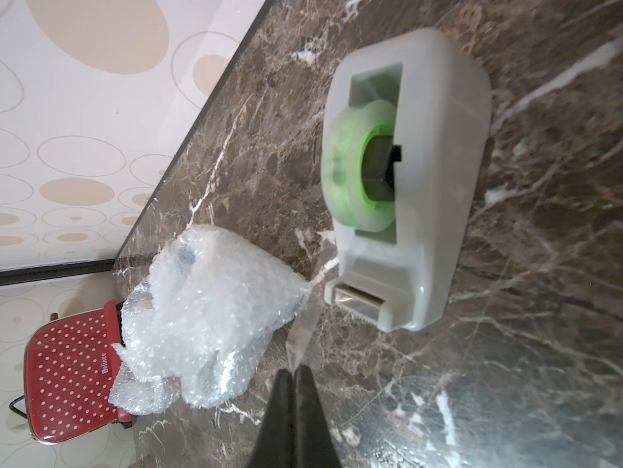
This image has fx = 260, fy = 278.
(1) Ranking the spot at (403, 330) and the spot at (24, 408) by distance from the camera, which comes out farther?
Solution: The spot at (24, 408) lies farther out.
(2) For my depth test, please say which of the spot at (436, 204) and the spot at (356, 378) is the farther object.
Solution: I think the spot at (356, 378).
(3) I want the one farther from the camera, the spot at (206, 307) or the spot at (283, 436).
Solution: The spot at (206, 307) is further.
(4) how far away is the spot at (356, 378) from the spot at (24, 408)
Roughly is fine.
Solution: About 84 cm.
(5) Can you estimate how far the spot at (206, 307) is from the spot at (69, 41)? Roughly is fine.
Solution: approx 28 cm
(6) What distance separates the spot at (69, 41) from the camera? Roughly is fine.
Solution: Roughly 23 cm.
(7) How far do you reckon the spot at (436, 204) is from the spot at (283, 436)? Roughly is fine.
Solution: ~9 cm
